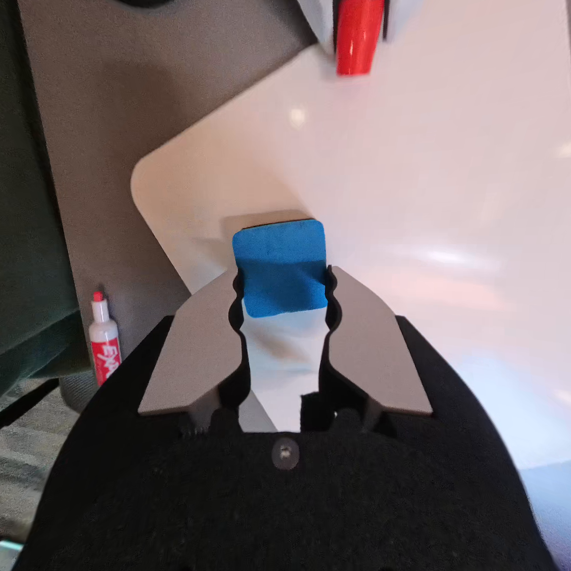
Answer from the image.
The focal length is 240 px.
What's the camera depth reading for the spot at pixel (351, 225)?
144 millimeters.
Compared with the blue eraser @ (279, 266), is the red-labelled marker @ (104, 340) farther from the camera?
Yes.
Need depth of the whiteboard @ (401, 185) from the camera.
134 millimeters.
What's the camera depth reading for the spot at pixel (114, 449)?
54 millimeters.
is the spot at pixel (492, 389) more distant from the lens than the spot at pixel (333, 202)
Yes.
Determine whether the spot at pixel (9, 60) is positioned farther from the camera than the spot at pixel (172, 495).
Yes.
What's the depth of the spot at pixel (520, 309) in this frame?
150 millimeters.
